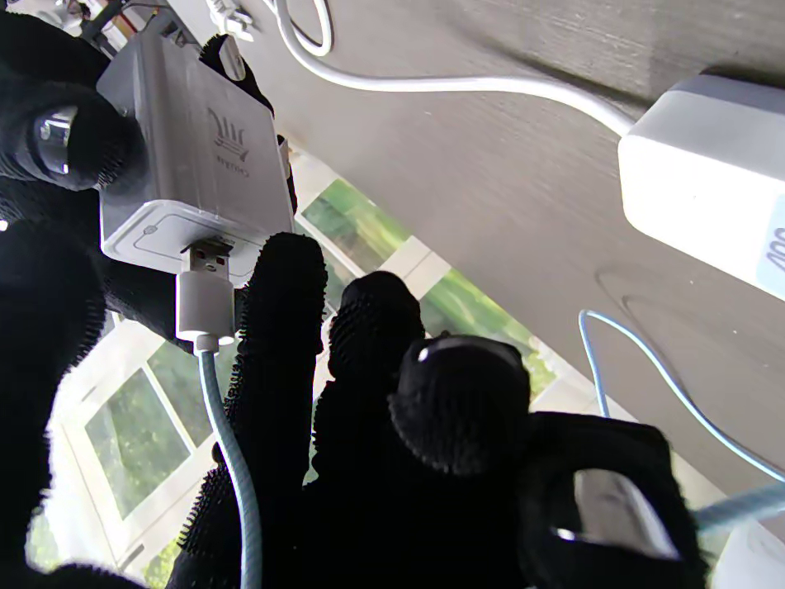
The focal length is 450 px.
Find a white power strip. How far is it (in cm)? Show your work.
Pixel: (759, 217)
Endpoints: (743, 280), (784, 90)
Size in the image = √((784 − 743)² + (280 − 90)²) = 194 px
True size ≈ 5.3 cm
Depth = focal length × true size ÷ size in the image = 450 × 5.3 ÷ 194 = 12.3 cm
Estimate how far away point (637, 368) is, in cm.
33.8
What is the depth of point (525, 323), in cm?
50.4
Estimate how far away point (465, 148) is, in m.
0.302
